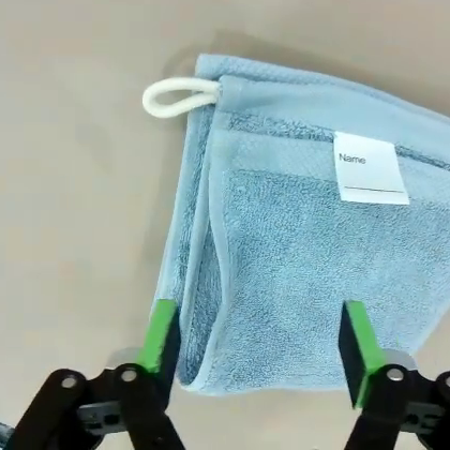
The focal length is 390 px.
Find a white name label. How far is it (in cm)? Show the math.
Position in the image: (372, 165)
Edge pixels: (371, 138), (371, 203)
Size in pixels = 203 - 138 = 65 px
Physical size ~ 3.0 cm
Distance = focal length * physical size / size in pixels = 390 * 3.0 / 65 = 18.0 cm
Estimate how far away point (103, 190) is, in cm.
18.9
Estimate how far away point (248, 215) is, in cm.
17.8
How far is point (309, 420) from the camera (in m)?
0.31
